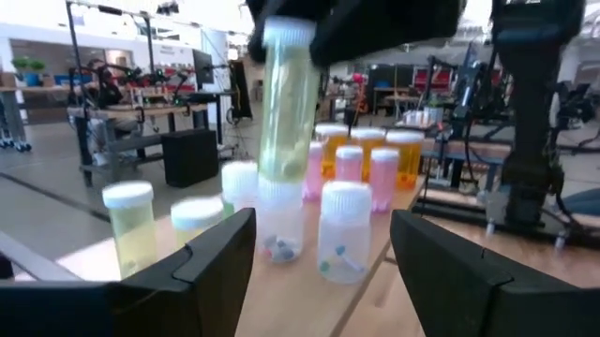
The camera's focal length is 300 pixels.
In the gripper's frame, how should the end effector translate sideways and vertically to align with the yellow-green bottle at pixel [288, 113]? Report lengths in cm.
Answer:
1.6 cm left and 3.4 cm up
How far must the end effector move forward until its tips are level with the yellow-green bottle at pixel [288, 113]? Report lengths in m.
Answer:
approx. 0.033 m
